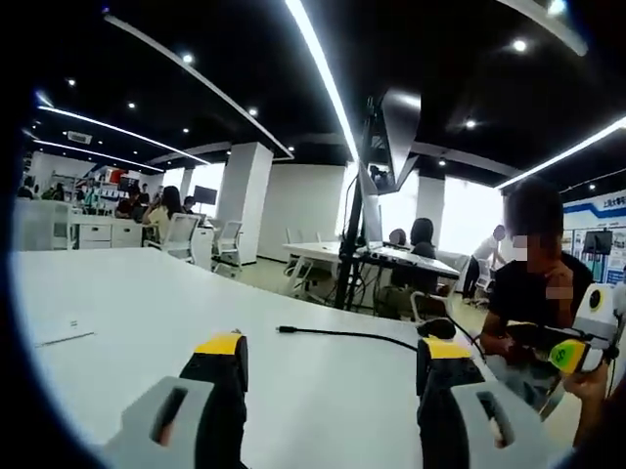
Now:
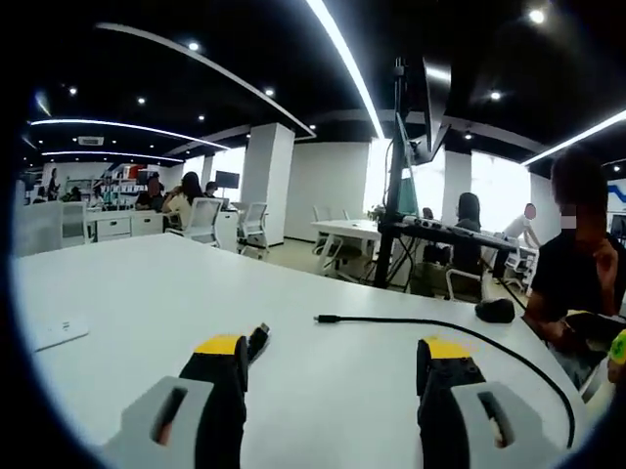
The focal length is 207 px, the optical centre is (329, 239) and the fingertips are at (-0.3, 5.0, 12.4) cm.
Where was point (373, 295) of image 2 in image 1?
[337, 315]
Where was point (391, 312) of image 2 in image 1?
[353, 328]
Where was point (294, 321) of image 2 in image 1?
[265, 331]
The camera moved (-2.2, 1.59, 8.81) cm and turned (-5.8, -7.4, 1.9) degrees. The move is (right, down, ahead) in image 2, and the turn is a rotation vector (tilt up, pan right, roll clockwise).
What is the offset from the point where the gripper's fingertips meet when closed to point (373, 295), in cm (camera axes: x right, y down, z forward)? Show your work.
Same point in image 1: (337, 315)
Lens distortion: too large to triangulate
Estimated depth: about 37.4 cm
Right of the camera: about 8.3 cm
Down from the camera: about 10.5 cm
From the fingertips = (right, down, depth) - fingertips = (8.3, 10.5, 37.4) - (-0.3, 5.0, 12.4) = (8.6, 5.5, 25.0) cm
Between the fingers? no
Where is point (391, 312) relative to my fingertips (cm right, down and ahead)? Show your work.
Same point in image 1: (353, 328)
Lens distortion: too large to triangulate
Estimated depth: about 31.0 cm
Right of the camera: about 10.2 cm
Down from the camera: about 11.7 cm
From the fingertips = (right, down, depth) - fingertips = (10.2, 11.7, 31.0) - (-0.3, 5.0, 12.4) = (10.5, 6.7, 18.6) cm
Between the fingers? no
